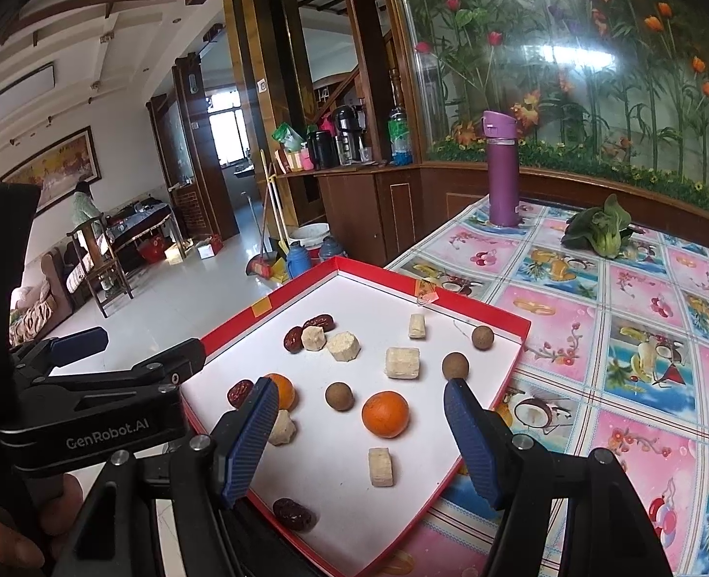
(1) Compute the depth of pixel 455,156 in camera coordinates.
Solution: Roughly 132.4 cm
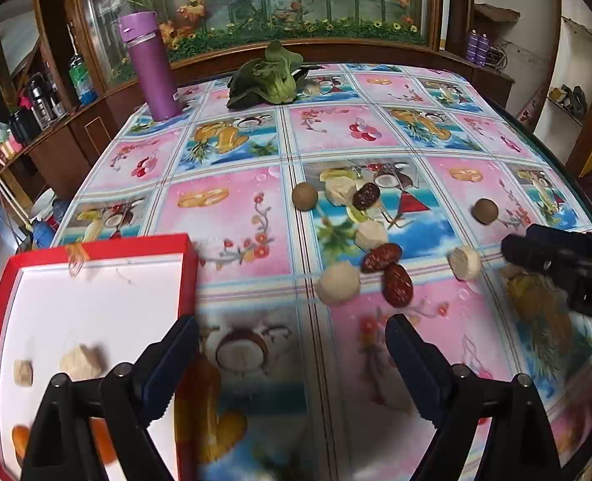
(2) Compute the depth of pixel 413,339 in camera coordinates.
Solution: Roughly 8.5 cm
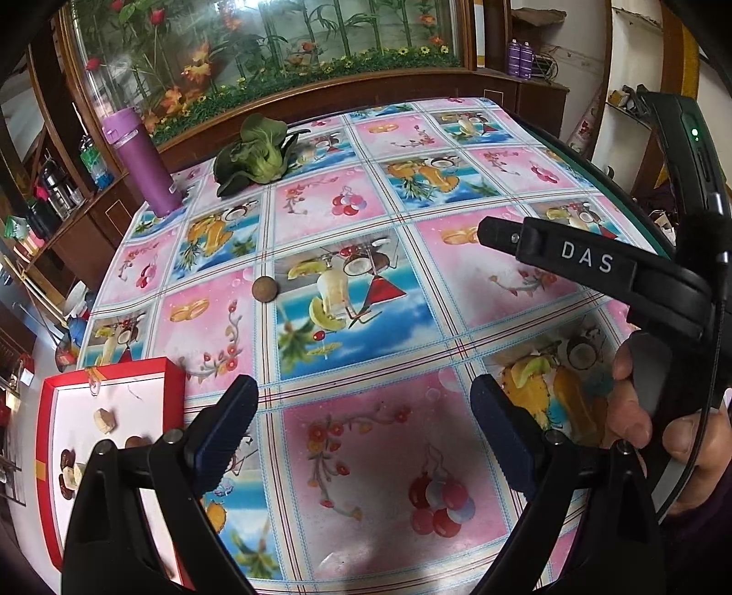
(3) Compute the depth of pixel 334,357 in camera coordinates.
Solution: Roughly 20.2 cm
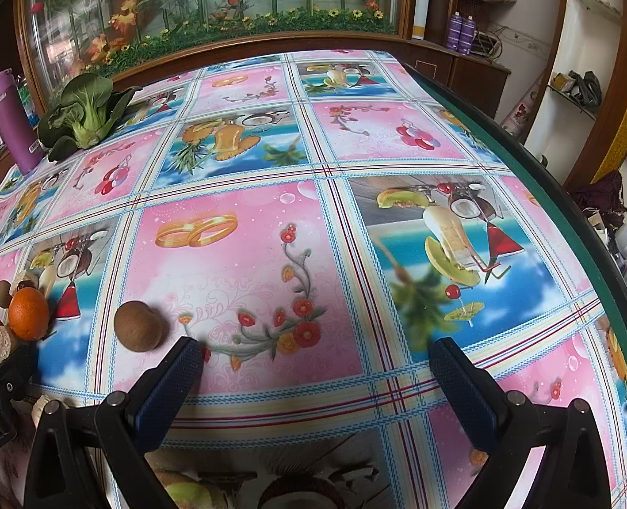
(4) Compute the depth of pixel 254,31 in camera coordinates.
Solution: Roughly 82.9 cm
